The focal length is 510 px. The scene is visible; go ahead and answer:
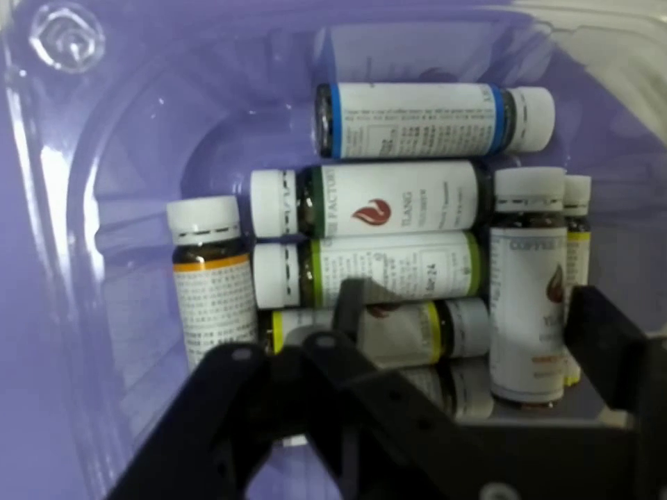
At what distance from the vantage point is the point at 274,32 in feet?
0.582

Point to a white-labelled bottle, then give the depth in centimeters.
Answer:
(527, 313), 16.4 centimeters

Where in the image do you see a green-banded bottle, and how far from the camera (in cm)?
(400, 267), 17.1 cm

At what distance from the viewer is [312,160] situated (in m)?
0.184

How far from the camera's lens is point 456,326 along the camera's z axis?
0.176m

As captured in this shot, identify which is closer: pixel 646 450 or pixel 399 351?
pixel 646 450

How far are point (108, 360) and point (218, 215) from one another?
72 millimetres

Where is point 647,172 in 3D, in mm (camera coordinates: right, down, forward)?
(127, -32, 198)

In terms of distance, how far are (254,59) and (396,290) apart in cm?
9.3

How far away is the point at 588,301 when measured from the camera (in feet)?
0.478

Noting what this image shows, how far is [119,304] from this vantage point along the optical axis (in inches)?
7.34

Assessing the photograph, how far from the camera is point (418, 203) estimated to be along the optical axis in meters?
0.168

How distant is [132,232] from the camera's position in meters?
0.182

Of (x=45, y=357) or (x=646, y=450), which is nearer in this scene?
(x=646, y=450)

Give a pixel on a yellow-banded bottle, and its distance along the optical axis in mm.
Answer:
(407, 336), 175 mm

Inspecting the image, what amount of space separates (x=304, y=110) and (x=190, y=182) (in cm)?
4.7

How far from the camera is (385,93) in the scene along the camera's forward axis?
163 mm

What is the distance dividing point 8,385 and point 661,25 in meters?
0.276

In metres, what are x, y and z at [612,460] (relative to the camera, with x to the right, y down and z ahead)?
(0.048, 0.036, 0.083)

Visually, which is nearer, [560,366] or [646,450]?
[646,450]
